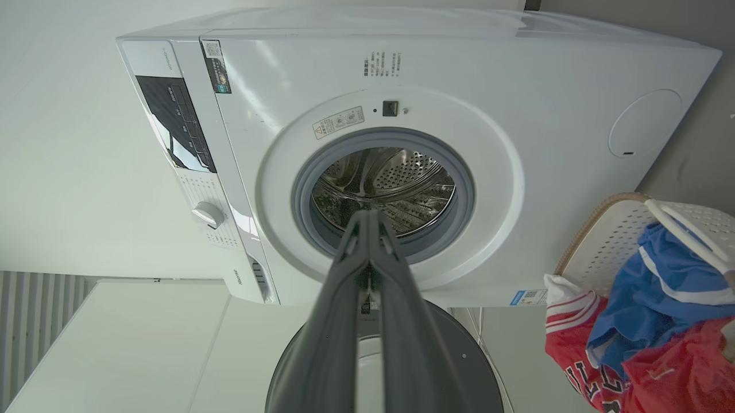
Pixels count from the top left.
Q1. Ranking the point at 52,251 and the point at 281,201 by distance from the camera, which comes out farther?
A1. the point at 52,251

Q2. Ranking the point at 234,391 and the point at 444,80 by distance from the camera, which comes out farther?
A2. the point at 234,391

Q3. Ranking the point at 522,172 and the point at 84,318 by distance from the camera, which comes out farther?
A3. the point at 84,318

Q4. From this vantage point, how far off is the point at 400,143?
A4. 45 centimeters

